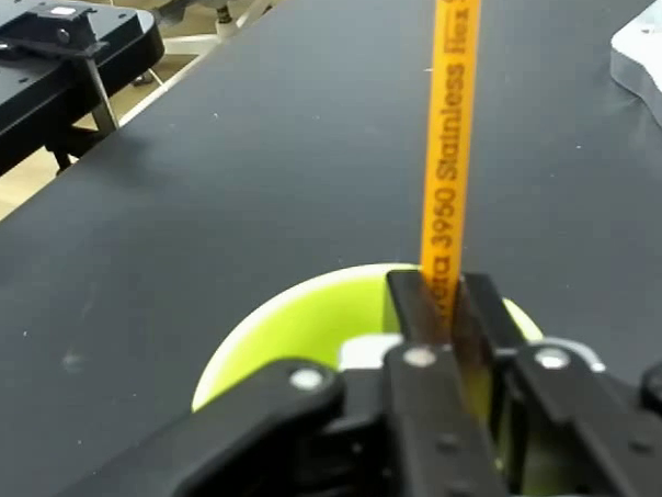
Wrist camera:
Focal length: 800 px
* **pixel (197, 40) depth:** 201.3 centimeters
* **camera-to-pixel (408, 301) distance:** 15.4 centimeters
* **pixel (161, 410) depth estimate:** 31.8 centimeters
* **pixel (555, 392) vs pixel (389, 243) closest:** Pixel (555, 392)
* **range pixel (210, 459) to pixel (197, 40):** 201.6 centimeters
